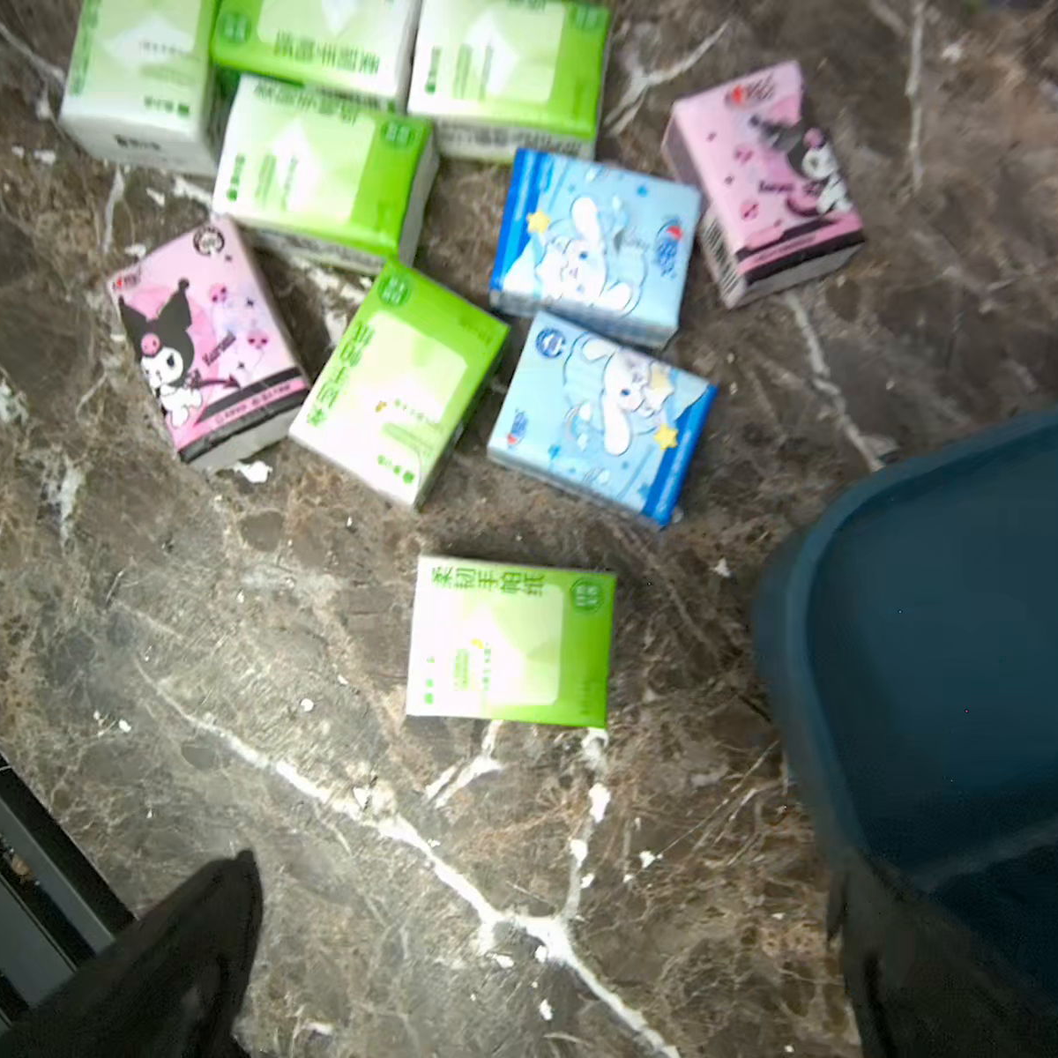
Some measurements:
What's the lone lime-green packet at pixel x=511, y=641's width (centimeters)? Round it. about 7 centimeters
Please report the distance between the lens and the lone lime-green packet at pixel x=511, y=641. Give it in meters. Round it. about 0.21 meters
